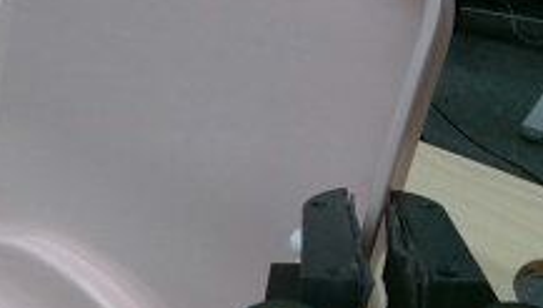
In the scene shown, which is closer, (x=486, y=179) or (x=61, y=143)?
(x=61, y=143)

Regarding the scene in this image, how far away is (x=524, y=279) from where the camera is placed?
1.081ft

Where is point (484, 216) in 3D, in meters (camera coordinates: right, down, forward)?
(0.147, 0.043, 0.363)

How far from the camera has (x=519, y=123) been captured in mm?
1370

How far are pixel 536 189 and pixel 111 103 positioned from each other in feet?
1.00

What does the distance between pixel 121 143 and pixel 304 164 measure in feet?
0.24

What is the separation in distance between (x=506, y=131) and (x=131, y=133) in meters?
1.33

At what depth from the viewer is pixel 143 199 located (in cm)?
19.0

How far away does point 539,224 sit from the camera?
1.154 ft

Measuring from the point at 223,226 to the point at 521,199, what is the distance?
27.5 cm

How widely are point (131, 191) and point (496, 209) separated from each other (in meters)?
0.27

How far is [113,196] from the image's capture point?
196 millimetres

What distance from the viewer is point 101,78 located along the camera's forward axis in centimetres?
20.7

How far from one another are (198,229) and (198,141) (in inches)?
1.14

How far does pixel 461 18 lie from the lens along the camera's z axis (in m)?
1.78

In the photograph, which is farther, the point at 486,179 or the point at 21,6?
the point at 486,179

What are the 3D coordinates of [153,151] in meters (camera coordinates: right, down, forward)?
(-0.040, 0.000, 0.191)

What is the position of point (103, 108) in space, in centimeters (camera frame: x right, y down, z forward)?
(-6.0, -1.6, 20.4)

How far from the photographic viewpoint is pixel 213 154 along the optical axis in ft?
0.59

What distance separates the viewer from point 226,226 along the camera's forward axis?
17.3 centimetres
